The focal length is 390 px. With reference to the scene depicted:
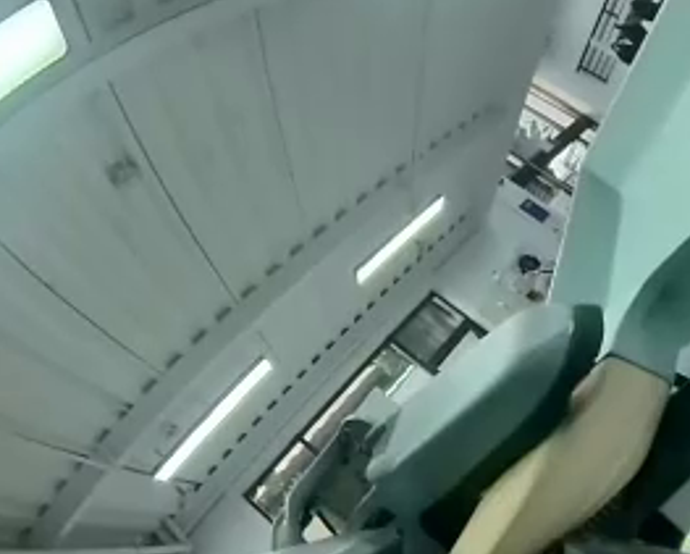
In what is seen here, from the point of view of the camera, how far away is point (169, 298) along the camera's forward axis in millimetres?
2440

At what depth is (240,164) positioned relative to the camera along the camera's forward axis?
2.290m

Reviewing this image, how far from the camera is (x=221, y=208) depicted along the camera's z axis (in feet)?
7.818

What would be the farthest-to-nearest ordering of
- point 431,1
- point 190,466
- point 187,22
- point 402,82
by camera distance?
point 190,466 > point 402,82 > point 431,1 > point 187,22

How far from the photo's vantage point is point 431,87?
10.032ft

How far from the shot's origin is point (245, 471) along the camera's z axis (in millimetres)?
4002

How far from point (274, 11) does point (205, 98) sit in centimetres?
50.4

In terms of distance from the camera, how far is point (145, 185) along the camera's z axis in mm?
1938

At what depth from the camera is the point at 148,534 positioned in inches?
137.25

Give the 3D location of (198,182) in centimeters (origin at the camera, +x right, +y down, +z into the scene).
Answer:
(-77.3, -49.3, 216.0)

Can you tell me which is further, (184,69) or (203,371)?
(203,371)

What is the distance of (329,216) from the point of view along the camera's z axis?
125.43 inches

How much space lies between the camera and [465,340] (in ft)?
14.913

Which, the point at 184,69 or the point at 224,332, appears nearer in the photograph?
the point at 184,69

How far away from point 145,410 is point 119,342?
582 mm

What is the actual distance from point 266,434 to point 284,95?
3.267 m

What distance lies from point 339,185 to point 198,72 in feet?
4.744

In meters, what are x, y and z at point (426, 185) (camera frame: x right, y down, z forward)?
(0.712, -0.856, 3.622)

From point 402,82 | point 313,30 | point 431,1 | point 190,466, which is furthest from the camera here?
point 190,466

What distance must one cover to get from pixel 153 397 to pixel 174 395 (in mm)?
155

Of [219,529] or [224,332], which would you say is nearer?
[224,332]

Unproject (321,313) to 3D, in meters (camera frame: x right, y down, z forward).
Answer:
(-0.234, 0.349, 3.928)

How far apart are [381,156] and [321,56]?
1.135 meters
